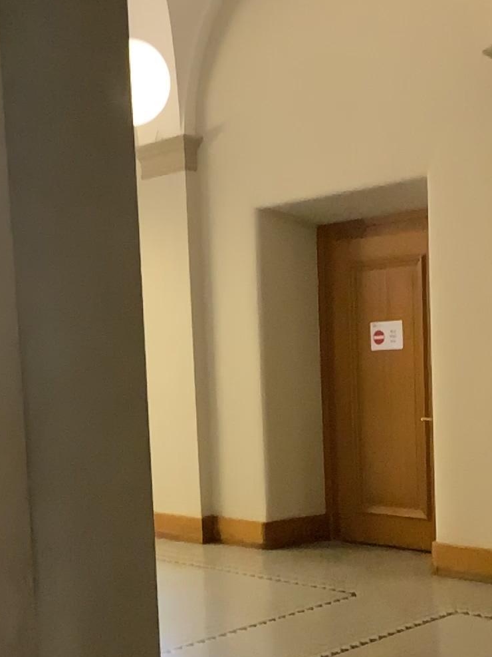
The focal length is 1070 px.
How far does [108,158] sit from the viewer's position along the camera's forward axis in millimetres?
3737

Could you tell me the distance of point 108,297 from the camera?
3706 mm

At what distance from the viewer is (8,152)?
349 cm

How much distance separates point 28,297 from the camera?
3550mm

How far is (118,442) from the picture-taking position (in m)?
3.71

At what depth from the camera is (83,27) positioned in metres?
3.71

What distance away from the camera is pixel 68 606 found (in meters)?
3.56

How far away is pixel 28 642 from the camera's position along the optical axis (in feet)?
11.5
